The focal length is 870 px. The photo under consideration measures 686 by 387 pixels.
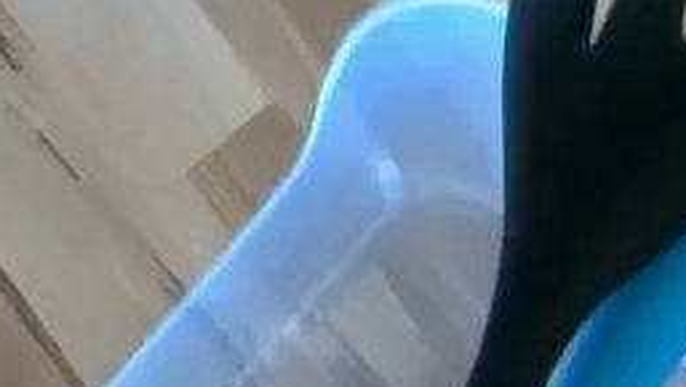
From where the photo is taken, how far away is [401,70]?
235 mm

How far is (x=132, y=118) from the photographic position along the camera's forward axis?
0.799 ft

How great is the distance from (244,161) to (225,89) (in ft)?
0.07

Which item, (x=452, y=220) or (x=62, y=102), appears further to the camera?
(x=62, y=102)

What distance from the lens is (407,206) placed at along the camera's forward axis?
0.23m

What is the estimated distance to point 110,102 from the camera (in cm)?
24.5

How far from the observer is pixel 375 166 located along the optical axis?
230mm

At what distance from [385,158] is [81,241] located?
3.40 inches

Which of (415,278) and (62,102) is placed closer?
(415,278)

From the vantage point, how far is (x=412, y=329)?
219 millimetres

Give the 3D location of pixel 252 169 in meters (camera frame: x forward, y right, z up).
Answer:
(0.236, -0.025, 0.006)

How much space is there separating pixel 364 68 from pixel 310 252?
0.05m

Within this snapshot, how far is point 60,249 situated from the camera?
23.7 centimetres

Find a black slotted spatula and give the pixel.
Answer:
[668, 68]

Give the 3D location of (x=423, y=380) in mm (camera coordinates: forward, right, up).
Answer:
(215, 20, -48)

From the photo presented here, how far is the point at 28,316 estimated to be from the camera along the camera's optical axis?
0.23 meters

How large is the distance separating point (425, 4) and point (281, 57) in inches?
1.63
